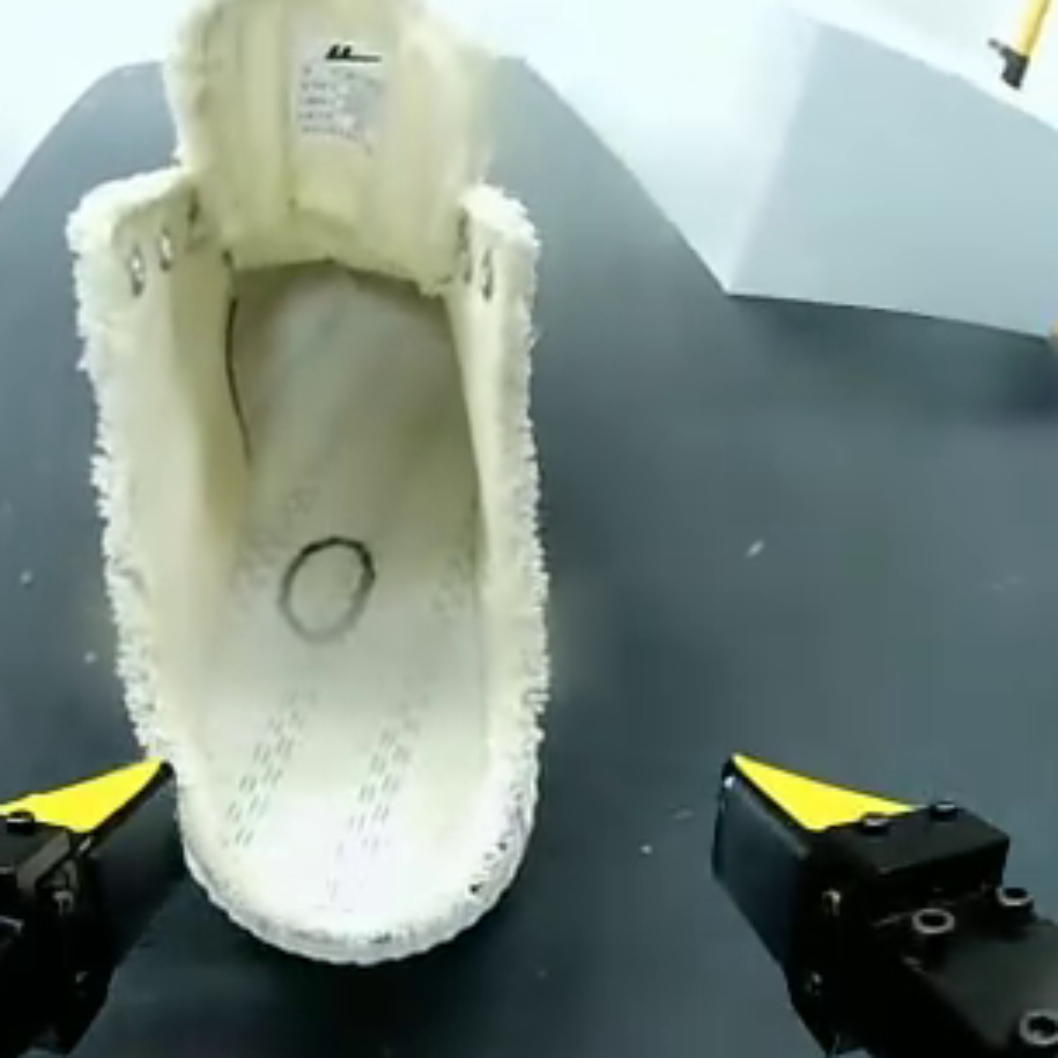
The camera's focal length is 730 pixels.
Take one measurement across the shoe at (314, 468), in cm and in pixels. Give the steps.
Physical size ≈ 7.9 cm
Edge pixels: (99, 490), (534, 447)
Apparent size = √((534 - 99)² + (490 - 447)²) = 437 px
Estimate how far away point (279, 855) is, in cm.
13.4
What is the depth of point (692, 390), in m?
0.265
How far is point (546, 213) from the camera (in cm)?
34.6
